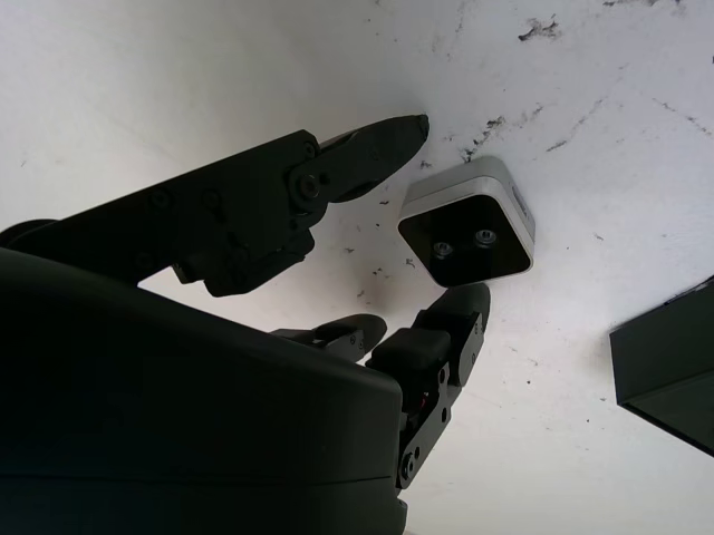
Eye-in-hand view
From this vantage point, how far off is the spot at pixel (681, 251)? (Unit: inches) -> Approximately 6.5 inches.
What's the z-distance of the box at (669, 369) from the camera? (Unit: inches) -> Close to 6.4 inches.
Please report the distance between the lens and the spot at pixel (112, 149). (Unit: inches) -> Roughly 8.6 inches.
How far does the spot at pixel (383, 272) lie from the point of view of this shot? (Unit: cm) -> Close to 23.1 centimeters.
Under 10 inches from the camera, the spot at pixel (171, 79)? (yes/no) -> yes
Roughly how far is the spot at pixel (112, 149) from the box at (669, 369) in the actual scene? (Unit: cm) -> It comes to 26.8 centimeters.
